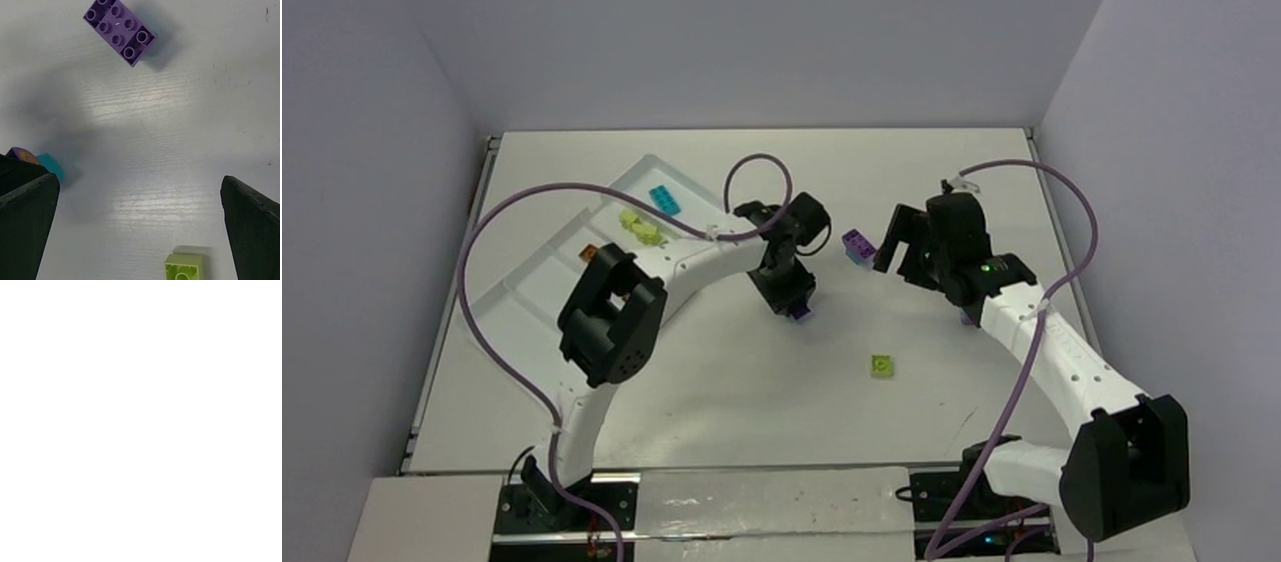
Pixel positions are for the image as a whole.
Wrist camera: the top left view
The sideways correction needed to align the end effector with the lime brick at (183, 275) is 0.04 m to the right.
